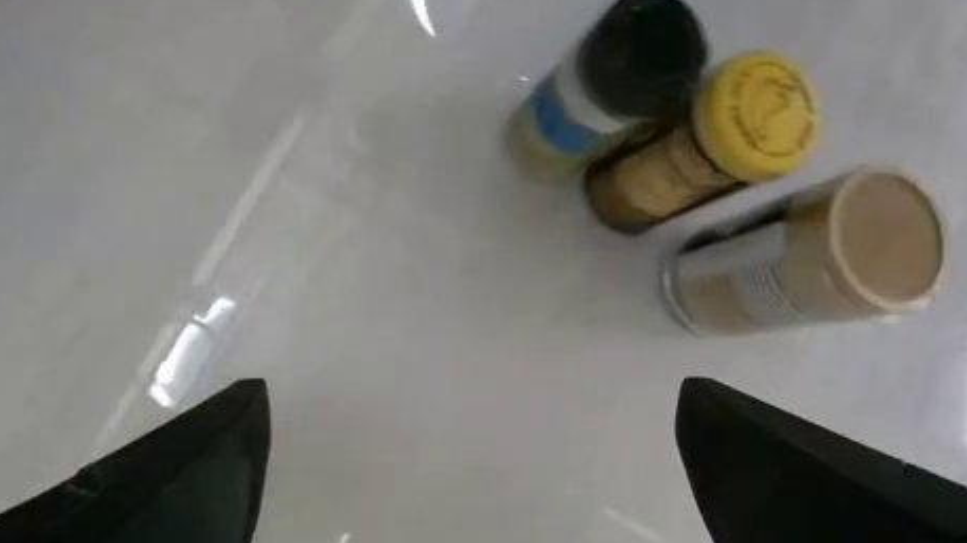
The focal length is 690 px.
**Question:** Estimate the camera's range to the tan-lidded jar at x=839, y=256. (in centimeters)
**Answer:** 25.3cm.

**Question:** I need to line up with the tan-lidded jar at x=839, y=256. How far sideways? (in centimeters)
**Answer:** 14.3cm right.

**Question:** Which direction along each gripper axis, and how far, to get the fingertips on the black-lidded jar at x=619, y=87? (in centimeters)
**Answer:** 6.2cm right, then 4.0cm up, then 17.1cm forward.

